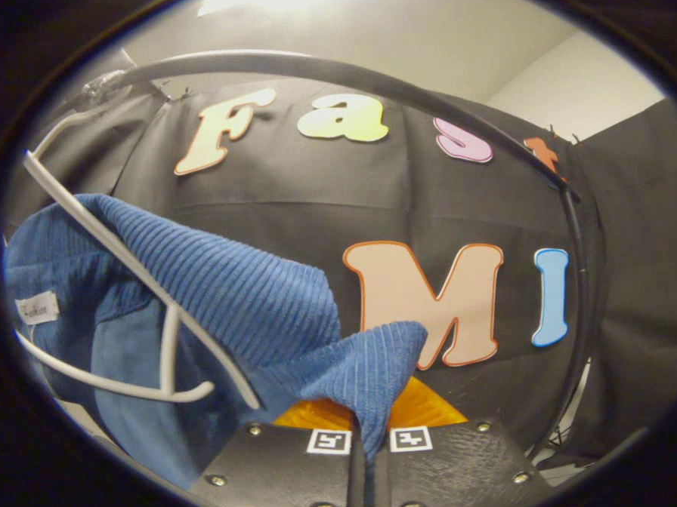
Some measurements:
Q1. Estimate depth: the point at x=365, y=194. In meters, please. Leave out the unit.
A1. 0.476

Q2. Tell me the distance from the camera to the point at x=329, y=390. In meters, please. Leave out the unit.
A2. 0.089

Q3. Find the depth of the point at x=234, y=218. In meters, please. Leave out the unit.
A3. 0.453

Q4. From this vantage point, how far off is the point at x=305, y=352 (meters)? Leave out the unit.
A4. 0.122

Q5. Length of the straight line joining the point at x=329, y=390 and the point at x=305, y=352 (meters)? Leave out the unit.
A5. 0.036

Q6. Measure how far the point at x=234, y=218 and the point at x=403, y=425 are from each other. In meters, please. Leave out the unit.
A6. 0.477

